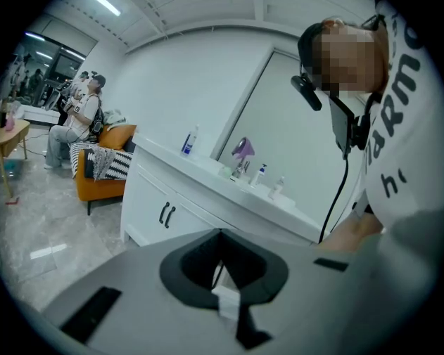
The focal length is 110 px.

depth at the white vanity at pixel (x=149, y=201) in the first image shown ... 45.9 cm.
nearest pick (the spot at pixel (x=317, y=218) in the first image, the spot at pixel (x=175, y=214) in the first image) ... The spot at pixel (x=175, y=214) in the first image.
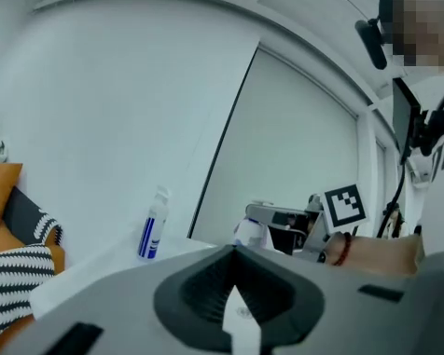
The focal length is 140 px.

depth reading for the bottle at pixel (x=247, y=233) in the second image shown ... 23.5 cm.
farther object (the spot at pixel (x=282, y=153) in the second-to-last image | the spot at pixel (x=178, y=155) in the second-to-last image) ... The spot at pixel (x=282, y=153) in the second-to-last image.
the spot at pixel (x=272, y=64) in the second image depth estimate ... 106.0 cm.
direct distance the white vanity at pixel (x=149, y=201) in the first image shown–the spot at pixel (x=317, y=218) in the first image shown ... 142.8 cm.
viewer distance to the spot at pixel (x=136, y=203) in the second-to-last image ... 48.1 cm.
